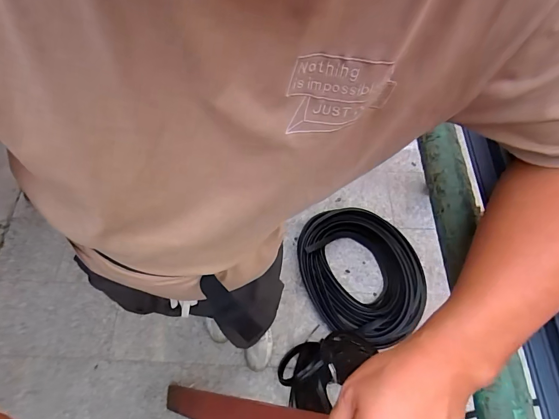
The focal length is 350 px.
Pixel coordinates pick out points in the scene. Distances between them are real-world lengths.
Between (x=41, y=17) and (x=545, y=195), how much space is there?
39.7 cm

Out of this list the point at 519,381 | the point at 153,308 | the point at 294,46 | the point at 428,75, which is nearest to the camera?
the point at 294,46

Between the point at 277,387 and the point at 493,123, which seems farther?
the point at 277,387

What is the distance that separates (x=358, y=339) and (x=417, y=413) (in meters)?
1.128

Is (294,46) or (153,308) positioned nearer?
(294,46)

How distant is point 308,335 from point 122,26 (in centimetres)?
138.0

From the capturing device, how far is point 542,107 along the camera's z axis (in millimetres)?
283

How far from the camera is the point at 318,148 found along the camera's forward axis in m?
0.304

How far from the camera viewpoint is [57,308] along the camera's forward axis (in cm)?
139.6

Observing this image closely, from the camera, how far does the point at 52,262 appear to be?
1513mm

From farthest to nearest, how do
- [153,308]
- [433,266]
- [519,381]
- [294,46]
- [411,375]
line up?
[433,266] → [153,308] → [519,381] → [411,375] → [294,46]

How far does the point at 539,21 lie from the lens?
0.794 ft

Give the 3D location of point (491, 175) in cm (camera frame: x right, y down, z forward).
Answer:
(26.8, -4.3, 47.5)

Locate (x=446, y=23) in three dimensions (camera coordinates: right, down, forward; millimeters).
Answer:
(108, -122, 242)

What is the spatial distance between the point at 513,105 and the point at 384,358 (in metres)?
0.236

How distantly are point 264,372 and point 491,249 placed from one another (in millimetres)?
1194

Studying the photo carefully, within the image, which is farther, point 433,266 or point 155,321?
point 433,266

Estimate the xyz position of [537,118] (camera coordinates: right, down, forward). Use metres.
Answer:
(0.197, -0.070, 0.291)

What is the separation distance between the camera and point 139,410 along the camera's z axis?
4.159 feet

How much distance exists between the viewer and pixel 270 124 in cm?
26.9

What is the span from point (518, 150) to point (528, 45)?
0.358ft

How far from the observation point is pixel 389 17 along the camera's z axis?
0.230 m

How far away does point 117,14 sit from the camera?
193 mm
